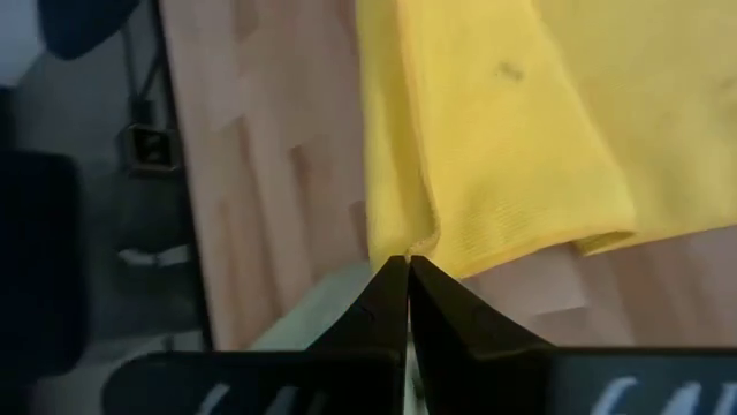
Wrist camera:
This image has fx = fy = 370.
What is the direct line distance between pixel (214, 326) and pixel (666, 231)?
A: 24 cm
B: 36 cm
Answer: B
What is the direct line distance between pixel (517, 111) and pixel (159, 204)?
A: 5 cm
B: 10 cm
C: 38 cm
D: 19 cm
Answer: C
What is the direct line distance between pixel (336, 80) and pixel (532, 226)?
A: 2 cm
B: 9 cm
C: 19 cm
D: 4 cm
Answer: C
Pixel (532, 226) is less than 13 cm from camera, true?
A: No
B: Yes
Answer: A
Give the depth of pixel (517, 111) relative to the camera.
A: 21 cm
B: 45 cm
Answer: A
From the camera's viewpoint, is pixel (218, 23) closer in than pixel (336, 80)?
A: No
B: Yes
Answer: A
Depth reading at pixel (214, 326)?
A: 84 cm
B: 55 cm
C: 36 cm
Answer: C
